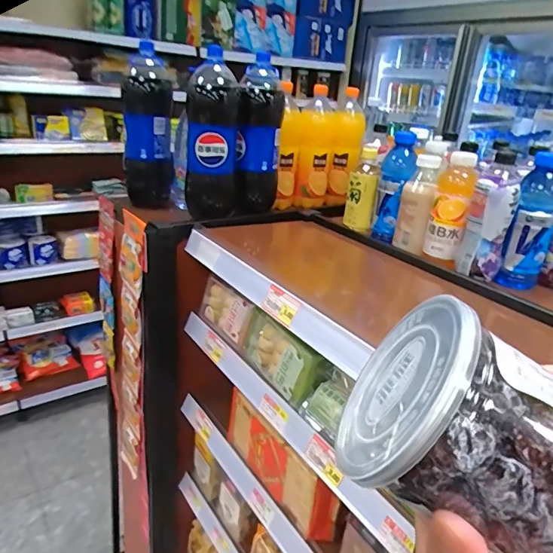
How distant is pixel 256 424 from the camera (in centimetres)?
78.0

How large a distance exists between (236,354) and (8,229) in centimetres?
151.4

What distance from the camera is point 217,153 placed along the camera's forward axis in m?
0.882

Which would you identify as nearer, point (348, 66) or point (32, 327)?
point (32, 327)

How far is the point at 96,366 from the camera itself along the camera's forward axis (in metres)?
2.332

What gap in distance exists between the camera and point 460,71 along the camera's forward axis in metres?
2.020

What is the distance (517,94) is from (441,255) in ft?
5.459

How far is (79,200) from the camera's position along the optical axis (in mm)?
1901

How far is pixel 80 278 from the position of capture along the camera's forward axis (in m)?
2.096

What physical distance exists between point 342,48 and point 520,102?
1031 mm

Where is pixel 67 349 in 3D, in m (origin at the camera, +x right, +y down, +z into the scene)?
(-1.073, 0.377, 2.342)

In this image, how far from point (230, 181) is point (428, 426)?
835 mm

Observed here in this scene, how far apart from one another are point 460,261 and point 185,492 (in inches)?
31.46

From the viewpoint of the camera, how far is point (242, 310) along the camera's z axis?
0.794 m

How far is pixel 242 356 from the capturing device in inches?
30.73

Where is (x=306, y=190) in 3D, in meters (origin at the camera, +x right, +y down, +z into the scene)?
(0.072, -0.208, 1.099)

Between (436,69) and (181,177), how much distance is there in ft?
6.657

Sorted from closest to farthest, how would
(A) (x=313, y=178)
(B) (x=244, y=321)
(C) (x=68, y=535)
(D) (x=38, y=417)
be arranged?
(B) (x=244, y=321) < (A) (x=313, y=178) < (C) (x=68, y=535) < (D) (x=38, y=417)

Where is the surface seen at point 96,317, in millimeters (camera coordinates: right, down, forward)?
(-869, 199, 2207)

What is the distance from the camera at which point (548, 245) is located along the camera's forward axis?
2.318ft

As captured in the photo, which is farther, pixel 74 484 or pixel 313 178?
pixel 74 484

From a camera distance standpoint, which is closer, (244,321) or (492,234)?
(492,234)

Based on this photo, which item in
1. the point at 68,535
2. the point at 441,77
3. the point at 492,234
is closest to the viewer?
the point at 492,234
